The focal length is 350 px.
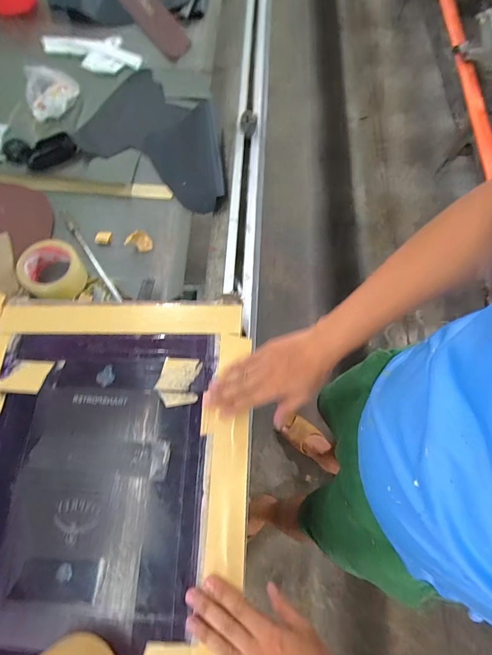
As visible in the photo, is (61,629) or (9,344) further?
(9,344)

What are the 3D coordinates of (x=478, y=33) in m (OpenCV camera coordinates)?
(1.250, -1.582, 1.881)

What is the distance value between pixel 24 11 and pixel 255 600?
67.06 inches

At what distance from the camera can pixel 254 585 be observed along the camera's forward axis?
1.086 metres

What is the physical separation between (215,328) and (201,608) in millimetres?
346

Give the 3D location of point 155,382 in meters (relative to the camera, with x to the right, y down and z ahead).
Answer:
(-0.133, 0.081, 0.514)

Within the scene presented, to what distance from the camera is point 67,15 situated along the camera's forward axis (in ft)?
2.798

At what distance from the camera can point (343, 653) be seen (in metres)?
1.024

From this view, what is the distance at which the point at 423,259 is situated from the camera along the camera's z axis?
381 millimetres

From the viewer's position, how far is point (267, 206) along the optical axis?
5.108 feet

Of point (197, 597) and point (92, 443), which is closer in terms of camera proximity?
point (197, 597)

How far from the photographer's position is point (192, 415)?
1.610ft

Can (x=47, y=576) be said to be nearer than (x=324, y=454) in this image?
Yes

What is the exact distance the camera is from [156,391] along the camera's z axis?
0.506 metres

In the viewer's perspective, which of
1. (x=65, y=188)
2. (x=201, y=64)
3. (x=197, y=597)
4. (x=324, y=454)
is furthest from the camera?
(x=324, y=454)

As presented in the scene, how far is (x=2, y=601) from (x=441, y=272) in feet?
2.083

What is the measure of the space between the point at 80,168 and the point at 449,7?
5.211 feet

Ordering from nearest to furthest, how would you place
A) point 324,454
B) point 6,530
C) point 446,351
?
1. point 446,351
2. point 6,530
3. point 324,454

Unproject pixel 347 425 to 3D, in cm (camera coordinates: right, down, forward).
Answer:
(15.8, 15.4, 55.0)

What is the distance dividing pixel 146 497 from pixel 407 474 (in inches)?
12.71

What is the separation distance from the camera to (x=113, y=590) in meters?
0.414

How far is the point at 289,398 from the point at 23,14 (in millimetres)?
1110

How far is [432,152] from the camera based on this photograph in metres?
1.642
